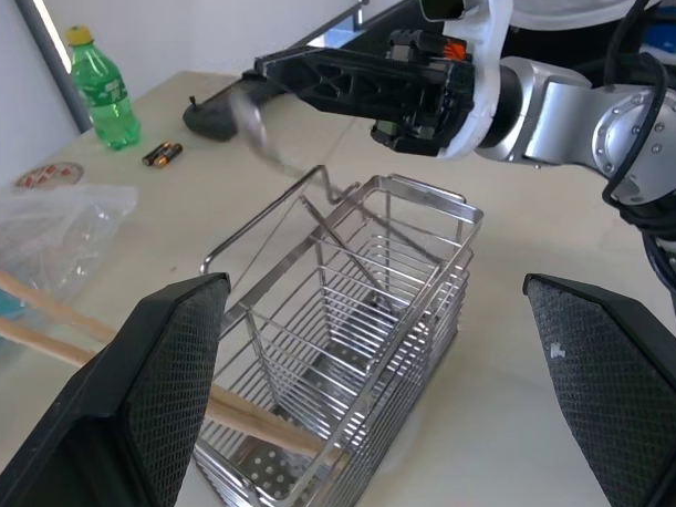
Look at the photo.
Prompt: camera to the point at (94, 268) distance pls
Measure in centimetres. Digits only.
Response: 45.0

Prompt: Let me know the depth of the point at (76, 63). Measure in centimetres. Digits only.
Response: 57.1

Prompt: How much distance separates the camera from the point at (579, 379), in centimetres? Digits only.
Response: 8.2

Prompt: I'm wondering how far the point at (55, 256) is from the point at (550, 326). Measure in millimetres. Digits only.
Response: 434

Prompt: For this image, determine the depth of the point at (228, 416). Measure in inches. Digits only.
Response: 8.2

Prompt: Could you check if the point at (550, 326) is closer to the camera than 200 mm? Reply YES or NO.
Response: YES

